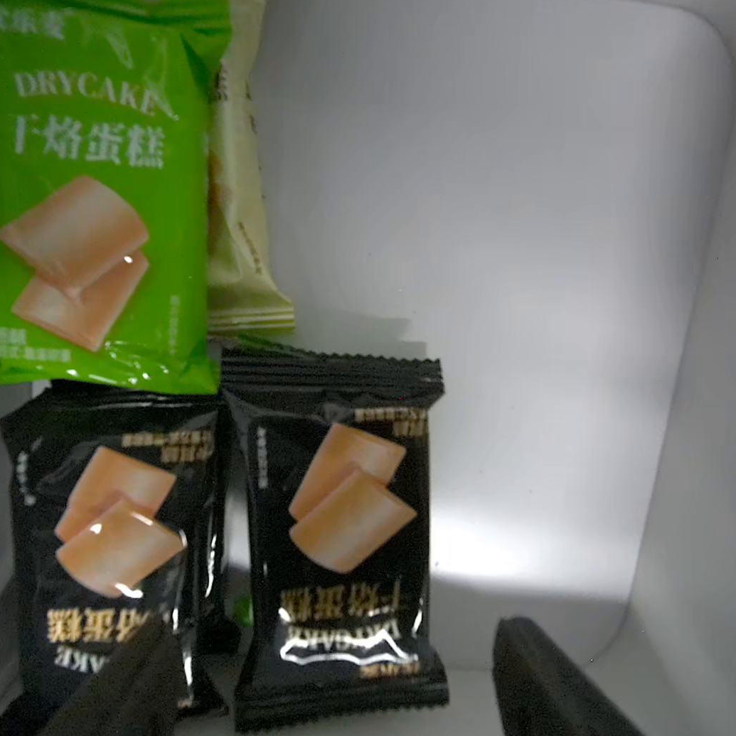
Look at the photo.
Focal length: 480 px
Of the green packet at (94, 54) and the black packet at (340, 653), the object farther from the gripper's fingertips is the green packet.
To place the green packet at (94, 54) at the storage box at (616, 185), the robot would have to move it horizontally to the right in the image.
